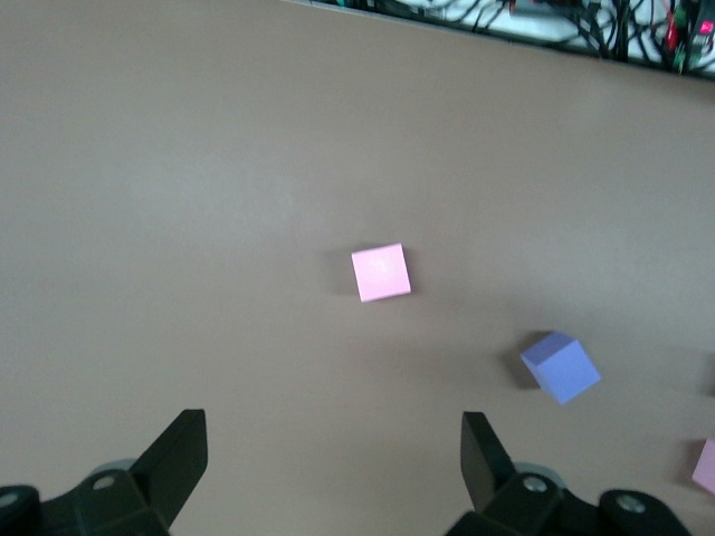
Prompt: Suppose someone pokes the purple cube located at (560, 363) so it slides left in the picture; does it go away from the centre or toward the centre of the frame?
Response: Toward the centre

Prompt: Which way would a fan aimed from the purple cube located at (560, 363) at the pink cube located at (381, 268) push the air, left or right as seen by the camera?
Response: Left

Prompt: In standard image coordinates, where y grows downward, which of the pink cube located at (381, 268) or the purple cube located at (560, 363) has the larger y value?
Response: The purple cube

